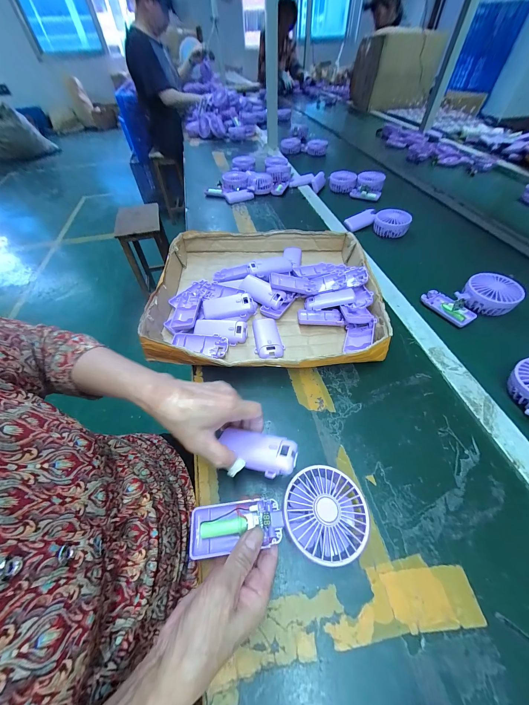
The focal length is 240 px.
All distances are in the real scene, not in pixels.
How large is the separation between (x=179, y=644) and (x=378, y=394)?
34.6 cm

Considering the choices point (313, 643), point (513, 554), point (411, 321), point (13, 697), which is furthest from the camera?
point (411, 321)

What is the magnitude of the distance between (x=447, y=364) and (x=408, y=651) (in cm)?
35.6

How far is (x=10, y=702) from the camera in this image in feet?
0.448

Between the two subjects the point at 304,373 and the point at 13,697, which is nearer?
the point at 13,697

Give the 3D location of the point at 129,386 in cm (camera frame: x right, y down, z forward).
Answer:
(-14.6, 3.7, 26.5)

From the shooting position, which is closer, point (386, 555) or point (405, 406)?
point (386, 555)

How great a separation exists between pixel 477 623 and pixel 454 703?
0.063 m

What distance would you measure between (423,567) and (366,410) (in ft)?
0.576

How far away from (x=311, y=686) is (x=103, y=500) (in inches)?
9.72

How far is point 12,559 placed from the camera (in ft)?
0.527

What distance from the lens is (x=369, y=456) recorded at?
12.81 inches

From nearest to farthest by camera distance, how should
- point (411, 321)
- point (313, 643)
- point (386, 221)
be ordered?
1. point (313, 643)
2. point (411, 321)
3. point (386, 221)

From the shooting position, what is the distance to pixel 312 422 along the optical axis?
35.6 centimetres

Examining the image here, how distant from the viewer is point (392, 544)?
0.270 meters

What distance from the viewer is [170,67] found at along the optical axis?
71.17 inches

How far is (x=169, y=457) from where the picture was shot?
44.5 centimetres

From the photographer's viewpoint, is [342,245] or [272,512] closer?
[272,512]

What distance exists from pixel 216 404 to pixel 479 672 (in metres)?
0.332

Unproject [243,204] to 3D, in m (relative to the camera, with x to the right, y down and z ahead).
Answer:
(-0.072, -0.512, 0.844)

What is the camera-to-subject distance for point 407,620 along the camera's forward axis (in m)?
0.234

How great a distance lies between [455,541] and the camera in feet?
0.886

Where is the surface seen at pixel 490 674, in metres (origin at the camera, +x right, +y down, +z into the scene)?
(0.197, 0.282, 0.214)
